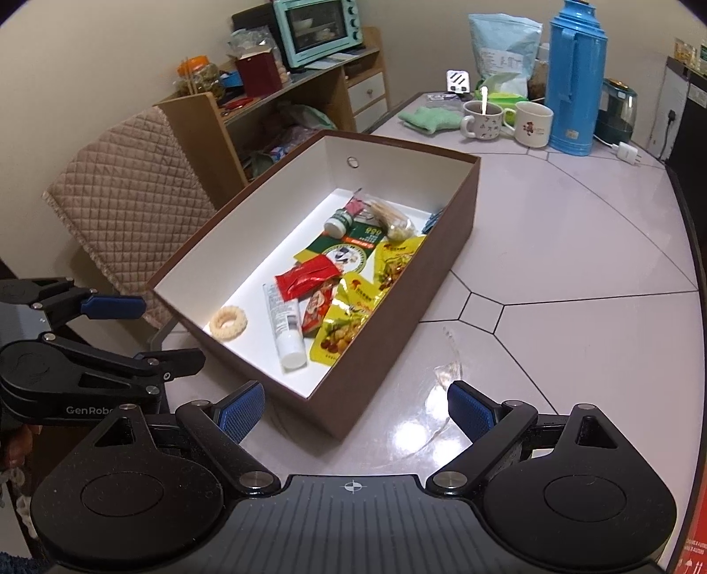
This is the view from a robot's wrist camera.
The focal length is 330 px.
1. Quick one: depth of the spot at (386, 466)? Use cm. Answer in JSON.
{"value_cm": 28}
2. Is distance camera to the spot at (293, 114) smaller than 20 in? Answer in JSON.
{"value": false}
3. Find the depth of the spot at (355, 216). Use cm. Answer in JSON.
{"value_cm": 48}
